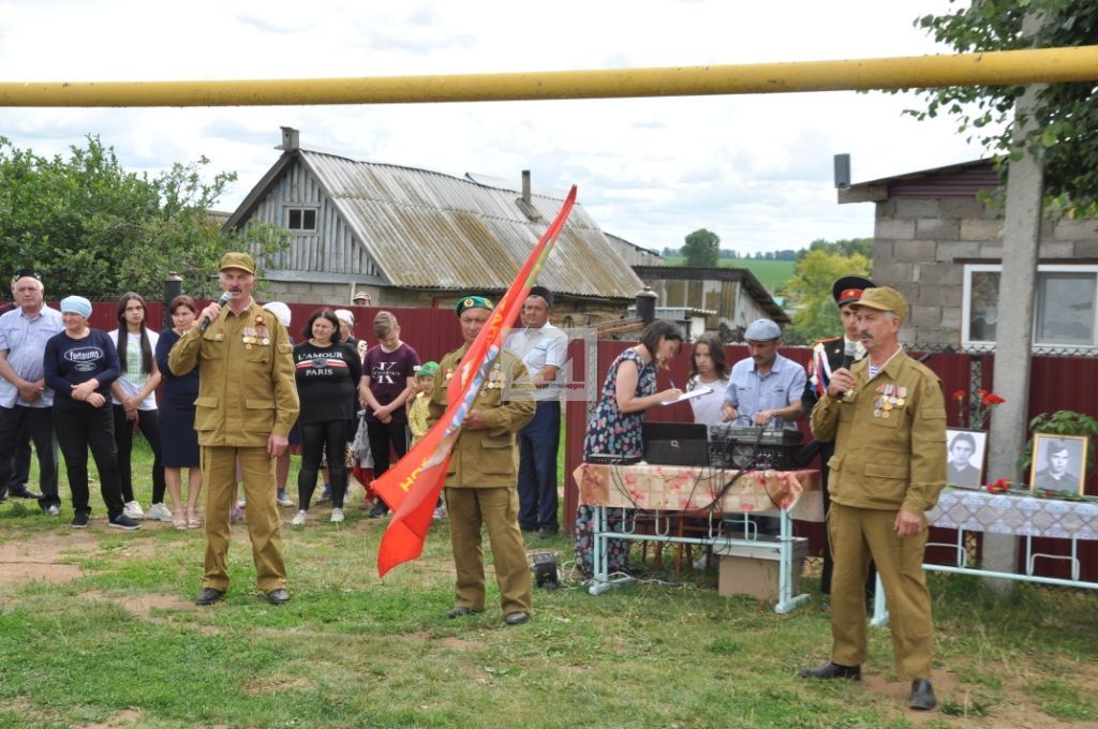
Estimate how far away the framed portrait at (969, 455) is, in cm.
798.8
